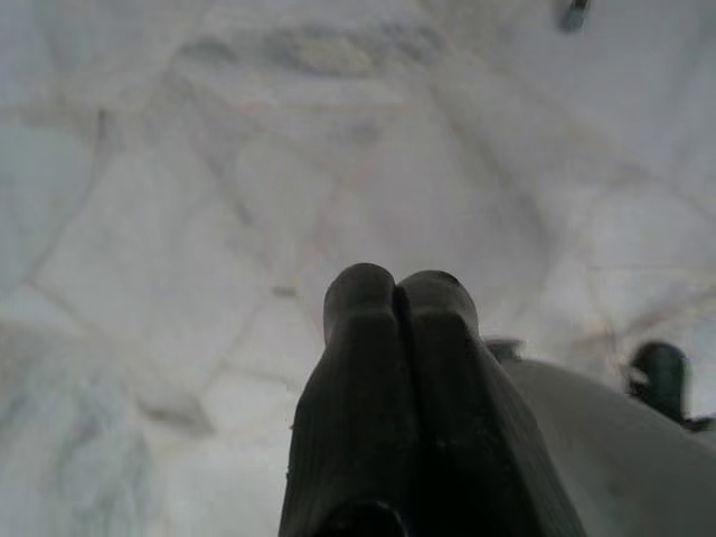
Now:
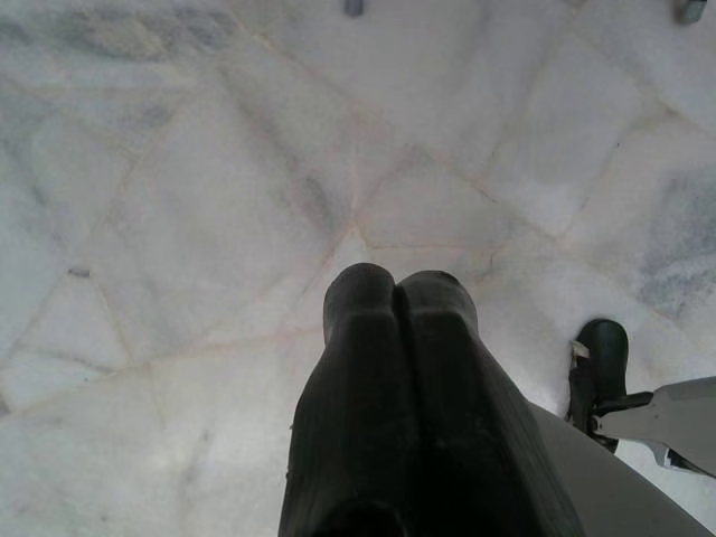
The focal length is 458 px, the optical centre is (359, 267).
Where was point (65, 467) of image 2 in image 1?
[270, 487]
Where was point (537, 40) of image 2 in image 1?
out of view
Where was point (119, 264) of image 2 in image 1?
[326, 283]
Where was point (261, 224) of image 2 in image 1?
[473, 242]
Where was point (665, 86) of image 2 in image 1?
out of view
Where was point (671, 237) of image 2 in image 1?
out of view
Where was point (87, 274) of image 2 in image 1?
[293, 293]
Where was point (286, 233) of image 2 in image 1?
[500, 251]
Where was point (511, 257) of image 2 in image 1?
out of view
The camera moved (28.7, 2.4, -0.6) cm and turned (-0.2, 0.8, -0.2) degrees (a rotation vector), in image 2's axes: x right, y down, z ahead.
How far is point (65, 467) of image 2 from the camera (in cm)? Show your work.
In image 1: (270, 487)
Lens distortion: small
With the camera's turn undone = (270, 487) rotated by (0.2, -0.8, 0.2) degrees = (263, 485)
Disparity in x = 263 - 65 = 198 px
Pixels from centre = 263 - 359 = -96 px
Depth = (focal length * move right - pixels from centre * move ahead) / disparity = (458 * 28.7 - (-96) * (-0.6)) / 198 = (13144.6 - 57.6) / 198 = 13087 / 198 = 66.1 cm
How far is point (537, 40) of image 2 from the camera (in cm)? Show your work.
In image 1: out of view, so can't triangulate
Depth: about 62.5 cm
